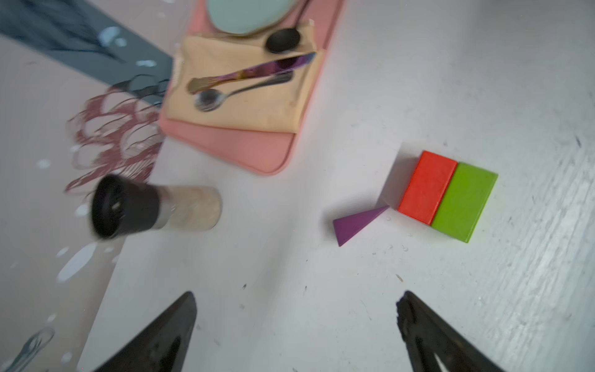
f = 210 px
**Question:** How far must the fingertips go to be at the green brick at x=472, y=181? Use inches.
**Answer:** 7.3

**Question:** So if I just push forward from here, do I pass within 1.3 inches of the pink tray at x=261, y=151? Answer yes or no.
**Answer:** no

**Question:** How far does the camera sit from the pink tray? Use inches.
**Answer:** 11.7

